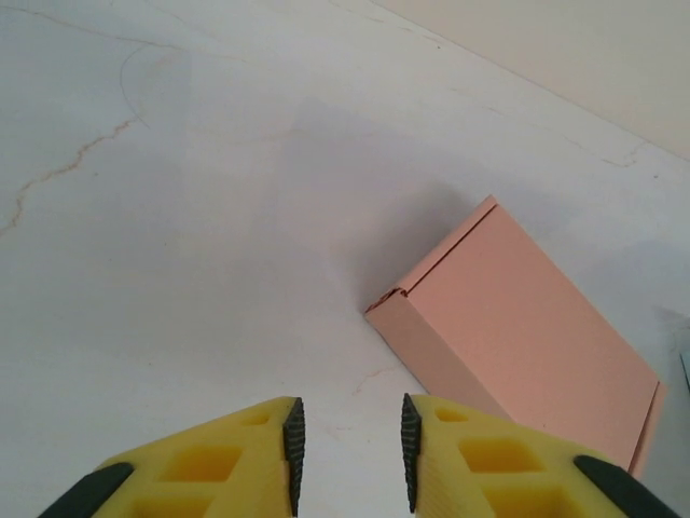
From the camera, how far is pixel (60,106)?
Looks like 22.5 centimeters.
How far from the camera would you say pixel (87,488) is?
Roughly 5.7 centimeters.
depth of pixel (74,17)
Looks like 25.2 centimeters.
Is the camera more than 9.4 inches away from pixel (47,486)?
No
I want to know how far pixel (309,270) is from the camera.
The depth is 23.9 centimeters.
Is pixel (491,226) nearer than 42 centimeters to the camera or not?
Yes
